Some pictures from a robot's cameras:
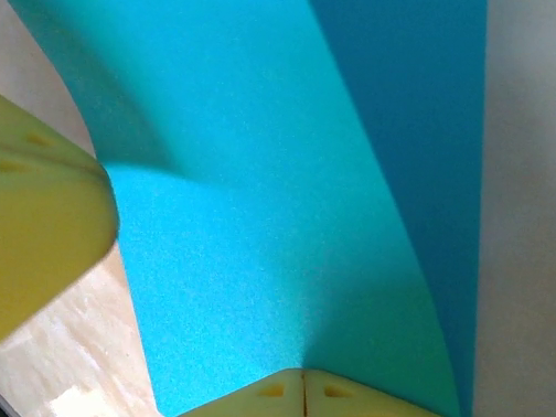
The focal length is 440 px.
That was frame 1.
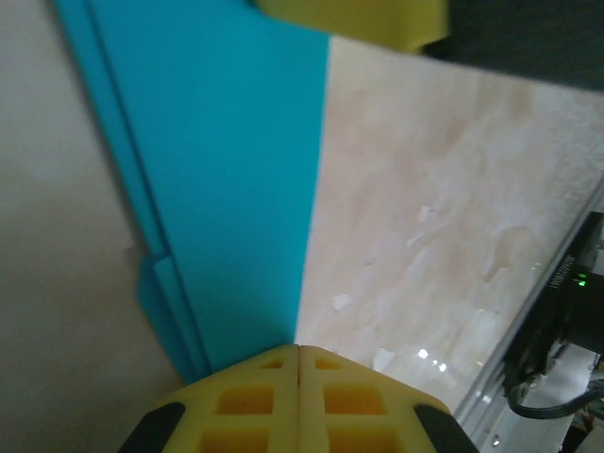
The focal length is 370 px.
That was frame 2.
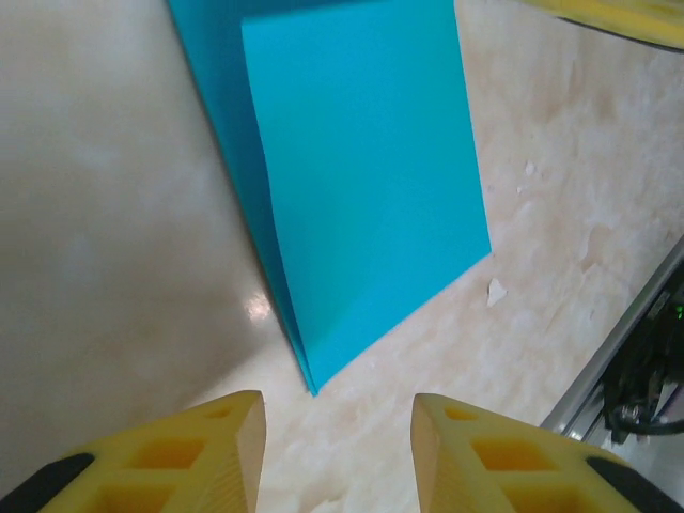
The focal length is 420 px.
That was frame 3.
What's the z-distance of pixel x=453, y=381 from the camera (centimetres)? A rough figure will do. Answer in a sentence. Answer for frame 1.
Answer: The range from the camera to pixel x=453, y=381 is 7 centimeters.
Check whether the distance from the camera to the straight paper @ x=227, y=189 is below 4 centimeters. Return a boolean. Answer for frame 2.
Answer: false
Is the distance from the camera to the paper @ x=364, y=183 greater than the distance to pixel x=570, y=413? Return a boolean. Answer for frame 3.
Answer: false
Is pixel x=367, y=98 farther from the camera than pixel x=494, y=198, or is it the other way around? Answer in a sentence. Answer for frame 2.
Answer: Out of pixel x=367, y=98 and pixel x=494, y=198, the one further from the camera is pixel x=494, y=198.
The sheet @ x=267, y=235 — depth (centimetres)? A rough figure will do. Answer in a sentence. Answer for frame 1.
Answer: The sheet @ x=267, y=235 appears at a camera distance of 8 centimeters.
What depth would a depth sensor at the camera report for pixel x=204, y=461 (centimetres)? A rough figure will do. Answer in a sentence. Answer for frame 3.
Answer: Measured from the camera, pixel x=204, y=461 is 6 centimeters away.
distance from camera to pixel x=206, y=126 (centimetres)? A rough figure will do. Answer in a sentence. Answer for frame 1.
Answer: Relative to the camera, pixel x=206, y=126 sits at a depth of 9 centimeters.
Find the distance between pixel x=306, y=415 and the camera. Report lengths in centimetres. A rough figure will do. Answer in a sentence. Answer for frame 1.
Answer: The z-distance from the camera to pixel x=306, y=415 is 7 centimeters.
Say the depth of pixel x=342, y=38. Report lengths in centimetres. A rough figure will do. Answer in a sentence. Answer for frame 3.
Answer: From where the picture was taken, pixel x=342, y=38 is about 11 centimeters away.
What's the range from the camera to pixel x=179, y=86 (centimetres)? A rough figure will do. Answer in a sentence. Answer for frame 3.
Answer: Pixel x=179, y=86 has a depth from the camera of 9 centimeters.
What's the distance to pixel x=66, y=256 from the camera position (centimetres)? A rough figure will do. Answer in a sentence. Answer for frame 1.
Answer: Pixel x=66, y=256 is at a depth of 7 centimeters.
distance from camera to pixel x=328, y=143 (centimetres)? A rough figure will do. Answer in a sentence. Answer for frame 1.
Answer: Relative to the camera, pixel x=328, y=143 sits at a depth of 7 centimeters.
